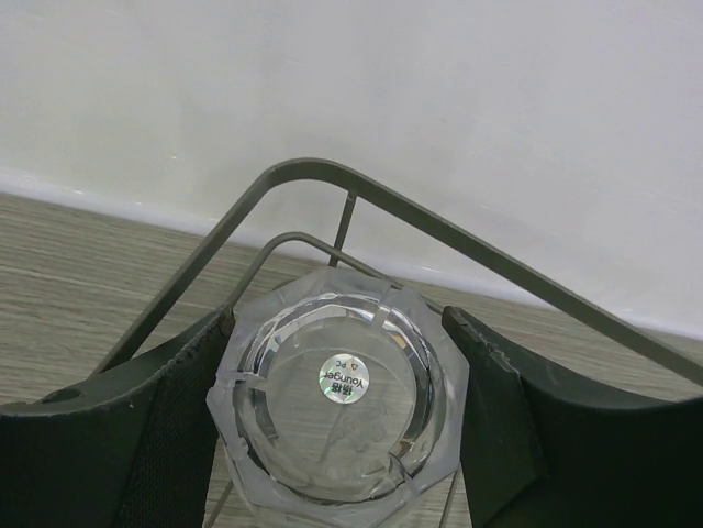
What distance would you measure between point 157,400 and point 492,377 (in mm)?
73

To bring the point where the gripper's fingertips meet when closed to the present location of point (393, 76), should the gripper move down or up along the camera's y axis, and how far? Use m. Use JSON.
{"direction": "up", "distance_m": 0.095}

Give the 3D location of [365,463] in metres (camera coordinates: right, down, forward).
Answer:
(0.003, 0.052, 0.114)

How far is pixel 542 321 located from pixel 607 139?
0.12 metres

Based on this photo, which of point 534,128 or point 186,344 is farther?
point 534,128

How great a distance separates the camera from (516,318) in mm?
267

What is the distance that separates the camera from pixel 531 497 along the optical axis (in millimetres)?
81

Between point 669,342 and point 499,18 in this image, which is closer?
point 499,18

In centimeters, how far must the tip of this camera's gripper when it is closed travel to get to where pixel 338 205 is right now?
10.1

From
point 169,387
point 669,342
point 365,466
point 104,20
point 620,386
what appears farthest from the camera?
point 669,342

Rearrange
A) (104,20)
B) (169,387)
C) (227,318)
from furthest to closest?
1. (104,20)
2. (227,318)
3. (169,387)

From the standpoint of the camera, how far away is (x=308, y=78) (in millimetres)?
177

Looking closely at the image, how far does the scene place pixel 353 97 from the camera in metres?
0.18

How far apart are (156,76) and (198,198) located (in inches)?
2.79

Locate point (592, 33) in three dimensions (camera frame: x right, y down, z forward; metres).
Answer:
(0.087, -0.085, 0.155)

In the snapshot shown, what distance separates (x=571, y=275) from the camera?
26.4 centimetres

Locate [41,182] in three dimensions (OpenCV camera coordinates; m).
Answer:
(-0.172, -0.046, 0.235)

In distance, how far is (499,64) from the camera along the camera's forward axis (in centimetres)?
16.7

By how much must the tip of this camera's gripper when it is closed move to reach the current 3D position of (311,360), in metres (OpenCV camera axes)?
(-0.008, 0.008, -0.028)

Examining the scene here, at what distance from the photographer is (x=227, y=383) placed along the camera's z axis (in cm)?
11.7

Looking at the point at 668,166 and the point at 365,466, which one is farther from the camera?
the point at 668,166

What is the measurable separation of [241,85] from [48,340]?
5.81 inches

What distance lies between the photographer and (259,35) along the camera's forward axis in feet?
0.54

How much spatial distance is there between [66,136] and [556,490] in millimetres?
241

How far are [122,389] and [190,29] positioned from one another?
142mm

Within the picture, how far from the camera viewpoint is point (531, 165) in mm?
202

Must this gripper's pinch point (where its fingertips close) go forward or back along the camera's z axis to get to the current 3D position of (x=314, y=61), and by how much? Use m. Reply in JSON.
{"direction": "forward", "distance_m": 0.021}
